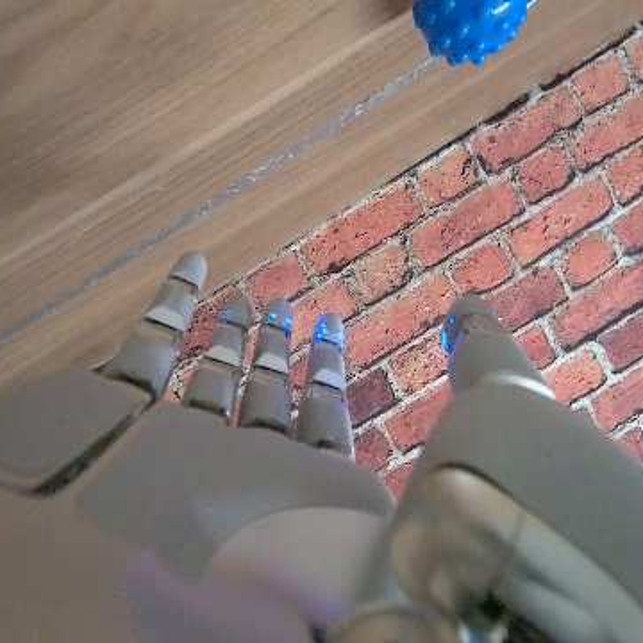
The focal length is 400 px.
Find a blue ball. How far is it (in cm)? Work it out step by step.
Location: (467, 27)
Opposite edges: (424, 33), (515, 33)
Apparent size = 515 - 424 = 91 px
True size ≈ 4.6 cm
Depth = focal length · true size / apparent size = 400 · 4.6 / 91 = 20.2 cm
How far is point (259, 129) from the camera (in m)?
0.27
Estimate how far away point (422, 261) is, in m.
0.59
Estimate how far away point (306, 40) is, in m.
0.22
